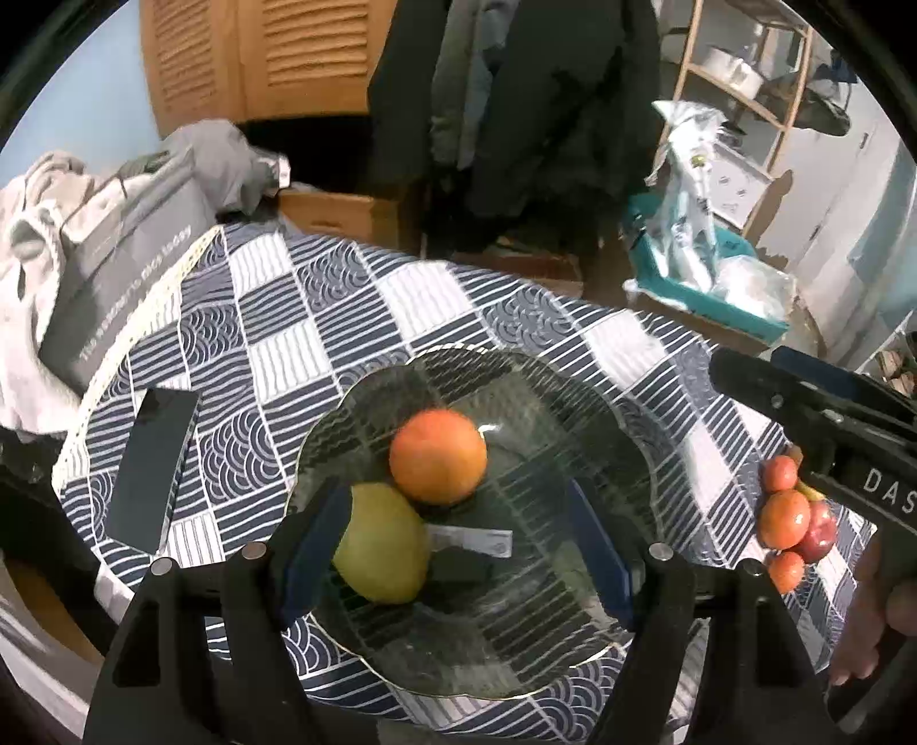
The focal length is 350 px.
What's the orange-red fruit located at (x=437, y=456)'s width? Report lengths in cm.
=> 6.5 centimeters
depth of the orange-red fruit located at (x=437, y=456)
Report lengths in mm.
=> 219 millimeters
